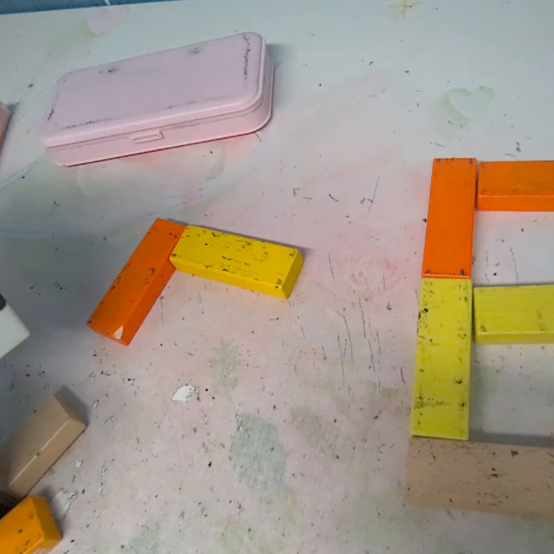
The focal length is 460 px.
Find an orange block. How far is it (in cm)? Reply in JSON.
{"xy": [127, 303], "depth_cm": 31.4}
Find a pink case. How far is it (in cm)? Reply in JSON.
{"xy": [182, 95], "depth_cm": 37.5}
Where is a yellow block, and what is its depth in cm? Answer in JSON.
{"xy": [537, 315], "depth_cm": 25.3}
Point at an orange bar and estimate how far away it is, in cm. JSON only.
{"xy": [532, 184], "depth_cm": 29.2}
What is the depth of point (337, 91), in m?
0.388
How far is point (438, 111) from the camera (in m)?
0.354
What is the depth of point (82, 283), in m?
0.351
